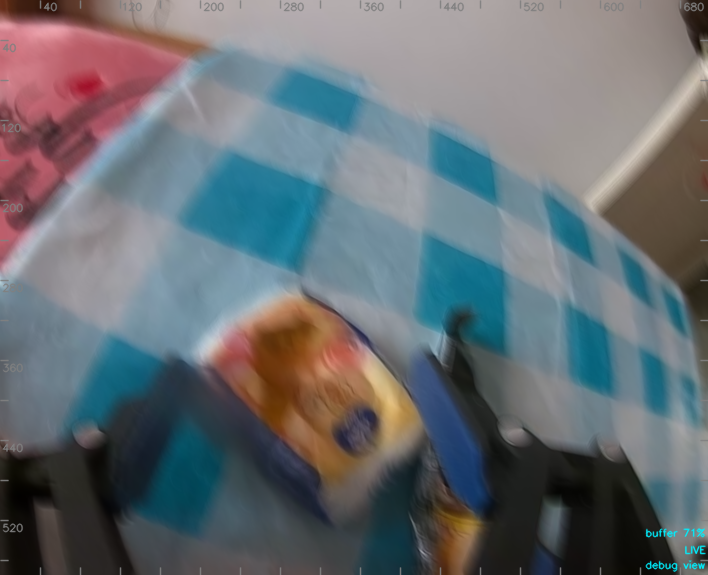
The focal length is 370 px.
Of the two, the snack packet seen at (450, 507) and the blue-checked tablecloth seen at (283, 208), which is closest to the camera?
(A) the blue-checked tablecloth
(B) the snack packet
B
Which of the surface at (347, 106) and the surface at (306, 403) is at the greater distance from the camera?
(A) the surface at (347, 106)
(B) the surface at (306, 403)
A
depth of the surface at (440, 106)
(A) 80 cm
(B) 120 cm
B
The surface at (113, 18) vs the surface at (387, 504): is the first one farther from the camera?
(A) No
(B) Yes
B
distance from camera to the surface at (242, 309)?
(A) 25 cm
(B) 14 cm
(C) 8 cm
B
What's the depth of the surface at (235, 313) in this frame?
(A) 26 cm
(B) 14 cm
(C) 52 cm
B
